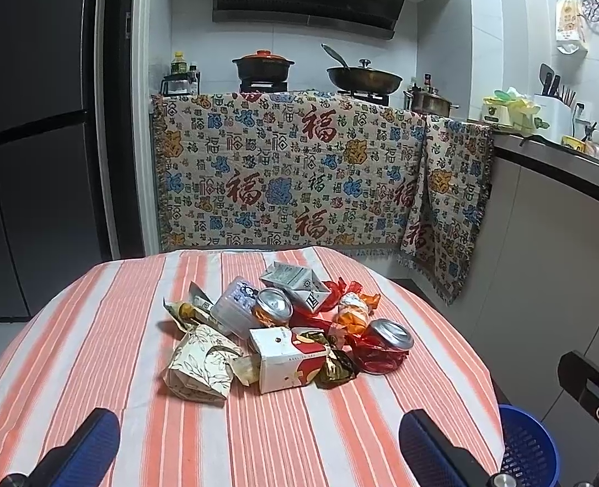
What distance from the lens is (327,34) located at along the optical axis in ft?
4.87

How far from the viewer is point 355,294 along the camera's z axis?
0.48 meters

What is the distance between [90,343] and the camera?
358 millimetres

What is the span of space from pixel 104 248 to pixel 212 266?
680 mm

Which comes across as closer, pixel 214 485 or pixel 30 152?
pixel 214 485

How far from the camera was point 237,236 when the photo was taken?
3.857 feet

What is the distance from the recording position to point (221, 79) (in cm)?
146.7

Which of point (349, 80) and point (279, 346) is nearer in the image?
point (279, 346)

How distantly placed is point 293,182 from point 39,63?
0.98 m

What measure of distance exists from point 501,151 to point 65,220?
1.41 meters

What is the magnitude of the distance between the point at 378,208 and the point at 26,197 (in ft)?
4.18

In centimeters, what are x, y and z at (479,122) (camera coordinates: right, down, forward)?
(60.1, -43.0, 97.1)

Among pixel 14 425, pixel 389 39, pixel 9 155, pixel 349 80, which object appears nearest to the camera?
pixel 14 425

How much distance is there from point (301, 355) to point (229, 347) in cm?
8.5

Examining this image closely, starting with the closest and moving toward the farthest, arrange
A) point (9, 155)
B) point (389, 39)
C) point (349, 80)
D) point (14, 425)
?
point (14, 425), point (9, 155), point (349, 80), point (389, 39)

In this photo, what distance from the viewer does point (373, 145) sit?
113.7cm

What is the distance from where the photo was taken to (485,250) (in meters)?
0.96

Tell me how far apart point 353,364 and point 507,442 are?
0.57 metres

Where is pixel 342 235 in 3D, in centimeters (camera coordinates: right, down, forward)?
(15.8, -3.3, 125.2)

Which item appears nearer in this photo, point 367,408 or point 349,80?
point 367,408

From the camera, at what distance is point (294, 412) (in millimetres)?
307

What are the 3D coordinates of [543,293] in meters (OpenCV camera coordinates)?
(0.644, 0.089, 0.712)

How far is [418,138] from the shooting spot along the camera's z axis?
45.48 inches
